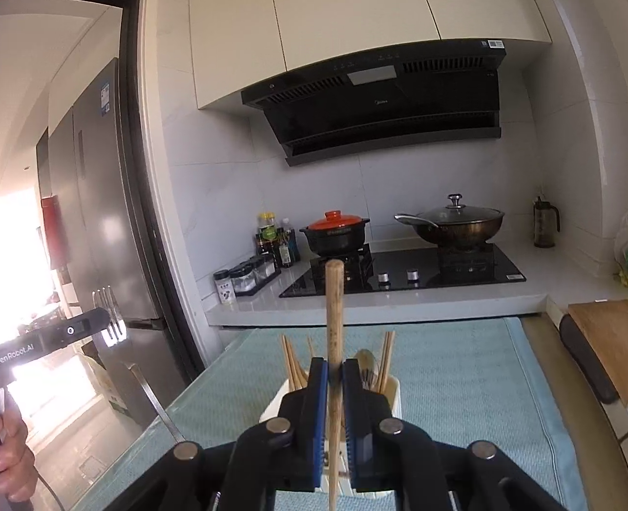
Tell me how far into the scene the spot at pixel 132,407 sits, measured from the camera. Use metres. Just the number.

1.386

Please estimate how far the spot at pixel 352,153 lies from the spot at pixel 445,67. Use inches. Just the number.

21.3

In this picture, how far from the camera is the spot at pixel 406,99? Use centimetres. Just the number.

92.5

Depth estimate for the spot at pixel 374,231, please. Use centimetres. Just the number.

126.6

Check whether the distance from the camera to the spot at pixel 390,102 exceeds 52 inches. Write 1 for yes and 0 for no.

0

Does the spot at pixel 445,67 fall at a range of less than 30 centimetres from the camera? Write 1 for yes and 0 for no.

0

